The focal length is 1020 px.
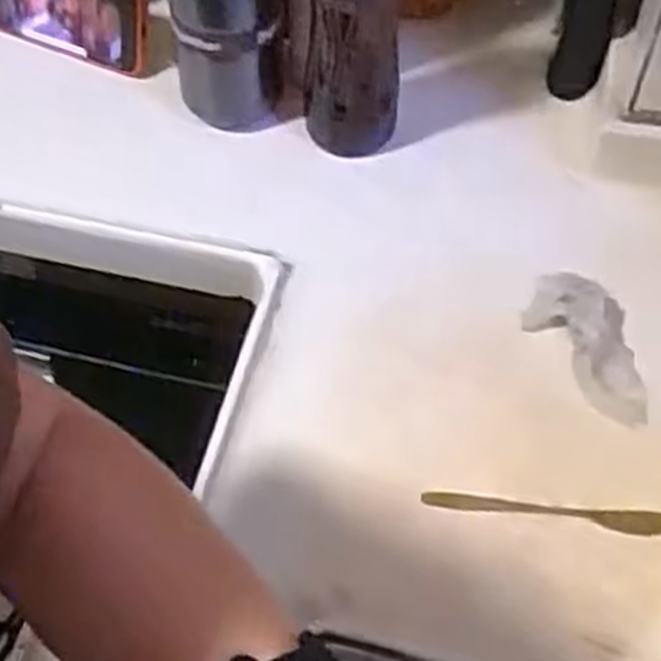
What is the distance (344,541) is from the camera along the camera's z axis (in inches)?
22.70

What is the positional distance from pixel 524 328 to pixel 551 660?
0.201 metres

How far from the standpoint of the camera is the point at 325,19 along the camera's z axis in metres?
0.667

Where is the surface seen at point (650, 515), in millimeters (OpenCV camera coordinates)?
(173, 99, 583)

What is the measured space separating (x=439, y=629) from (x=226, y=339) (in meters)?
0.348

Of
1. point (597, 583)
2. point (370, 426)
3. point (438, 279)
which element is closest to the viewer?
point (597, 583)

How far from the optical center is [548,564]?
0.565 m

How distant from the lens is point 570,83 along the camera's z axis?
0.776m

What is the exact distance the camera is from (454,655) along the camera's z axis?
0.548 metres

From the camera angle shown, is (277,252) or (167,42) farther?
(167,42)

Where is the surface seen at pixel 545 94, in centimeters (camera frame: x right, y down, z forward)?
(16.4, -18.0, 78.6)

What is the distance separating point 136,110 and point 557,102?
32.0 cm

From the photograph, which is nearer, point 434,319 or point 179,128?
point 434,319

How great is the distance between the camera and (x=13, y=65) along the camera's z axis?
80.7 centimetres

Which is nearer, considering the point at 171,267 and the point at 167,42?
the point at 171,267

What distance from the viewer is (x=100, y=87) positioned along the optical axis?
791 millimetres

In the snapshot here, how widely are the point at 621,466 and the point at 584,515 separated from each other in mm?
39

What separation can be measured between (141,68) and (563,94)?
0.324 m

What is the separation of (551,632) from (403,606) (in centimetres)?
7.5

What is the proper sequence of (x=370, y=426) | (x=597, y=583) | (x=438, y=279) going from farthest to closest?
(x=438, y=279), (x=370, y=426), (x=597, y=583)

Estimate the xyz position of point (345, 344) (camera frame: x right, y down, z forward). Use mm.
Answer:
(9, 8, 653)

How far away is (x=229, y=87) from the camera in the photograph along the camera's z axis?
2.359 feet

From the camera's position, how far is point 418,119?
30.29 inches
